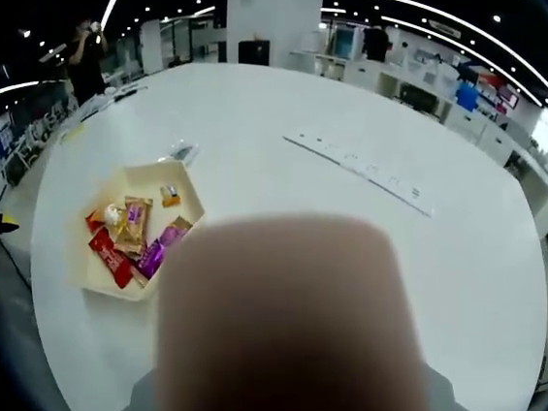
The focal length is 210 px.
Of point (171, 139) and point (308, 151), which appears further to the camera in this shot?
point (171, 139)

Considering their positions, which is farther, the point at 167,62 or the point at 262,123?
the point at 167,62

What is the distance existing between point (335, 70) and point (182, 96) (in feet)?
13.526

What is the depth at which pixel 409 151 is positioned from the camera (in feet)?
1.208

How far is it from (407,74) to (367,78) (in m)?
0.438

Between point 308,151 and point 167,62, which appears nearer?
point 308,151

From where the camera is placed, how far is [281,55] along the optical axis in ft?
7.194

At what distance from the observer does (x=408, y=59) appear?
49.99 inches

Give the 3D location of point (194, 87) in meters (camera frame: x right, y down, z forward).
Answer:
(-0.322, -0.464, 0.674)

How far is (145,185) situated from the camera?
0.269 m

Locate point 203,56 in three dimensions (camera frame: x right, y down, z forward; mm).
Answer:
(-2308, -4629, 4906)

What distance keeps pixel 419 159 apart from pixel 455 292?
29.5 cm

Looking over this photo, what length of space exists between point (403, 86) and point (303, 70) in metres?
1.394

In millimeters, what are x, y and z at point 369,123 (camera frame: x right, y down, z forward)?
(234, -208, 447)

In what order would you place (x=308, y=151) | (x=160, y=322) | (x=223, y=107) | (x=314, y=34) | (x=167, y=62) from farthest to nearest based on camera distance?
(x=167, y=62) → (x=314, y=34) → (x=223, y=107) → (x=308, y=151) → (x=160, y=322)

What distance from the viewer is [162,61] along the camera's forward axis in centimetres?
442.4

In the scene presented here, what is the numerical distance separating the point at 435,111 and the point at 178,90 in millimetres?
2933

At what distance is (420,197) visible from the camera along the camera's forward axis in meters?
0.272

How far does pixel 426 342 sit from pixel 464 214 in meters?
0.251

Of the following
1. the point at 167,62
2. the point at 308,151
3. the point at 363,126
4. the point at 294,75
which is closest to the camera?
the point at 308,151

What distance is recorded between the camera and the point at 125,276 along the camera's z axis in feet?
0.556

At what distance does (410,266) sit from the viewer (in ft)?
0.634

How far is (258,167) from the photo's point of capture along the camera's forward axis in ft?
1.012
